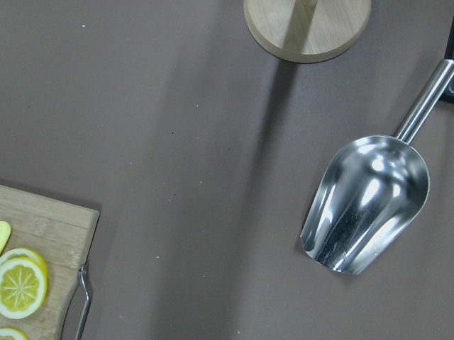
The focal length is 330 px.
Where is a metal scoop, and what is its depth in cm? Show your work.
Pixel: (372, 190)
Opposite edges: (360, 138), (426, 200)
Span in the image = sqrt((426 - 360)^2 + (200 - 138)^2) = 91 px
Actual span: about 8.6 cm
Depth = focal length * actual span / span in the image = 330 * 8.6 / 91 = 31.2 cm
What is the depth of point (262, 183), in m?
0.372
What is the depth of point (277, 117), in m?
0.382
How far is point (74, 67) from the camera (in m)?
0.408
